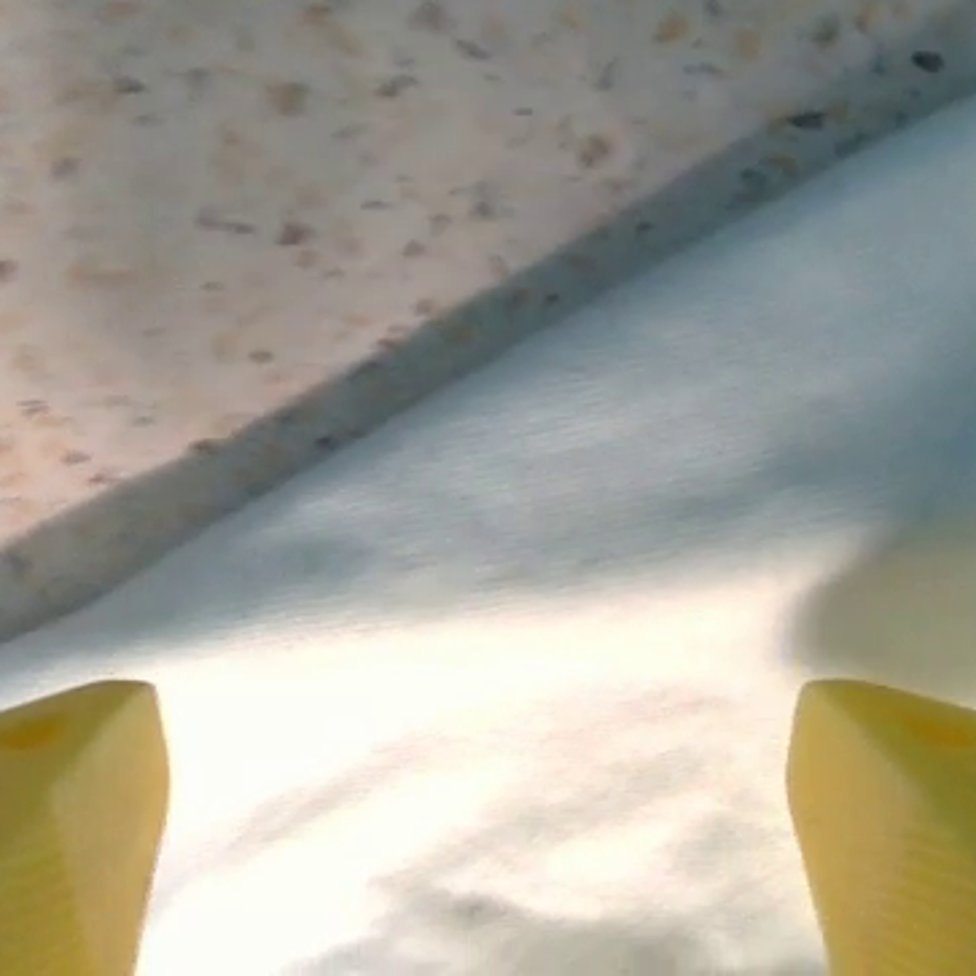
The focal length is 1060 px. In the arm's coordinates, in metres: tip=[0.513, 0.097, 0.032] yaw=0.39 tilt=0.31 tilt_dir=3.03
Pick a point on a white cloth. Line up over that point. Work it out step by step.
White cloth: pixel (961, 426)
Going straight down, the gripper lands at: (524, 618)
Error right in the picture ≈ 0.040 m
Error up in the picture ≈ 0.026 m
Picture right, in the arm's axes = (cos(yaw), sin(yaw)) = (cos(0.39), sin(0.39)) = (0.925, 0.380)
Picture up, in the arm's axes = (-sin(yaw), cos(yaw)) = (-0.380, 0.925)
Move = error right * picture right + error up * picture up = 0.040 * (0.925, 0.380) + 0.026 * (-0.380, 0.925) = (0.027, 0.039) m
Goal = tip + move = (0.513, 0.097) + (0.027, 0.039) = (0.540, 0.136) m
Length of the move = sqrt(0.027^2 + 0.039^2) = 0.047 m
Lined up to begin with (within 0.02 m)? 0.047 >= 0.02, so no
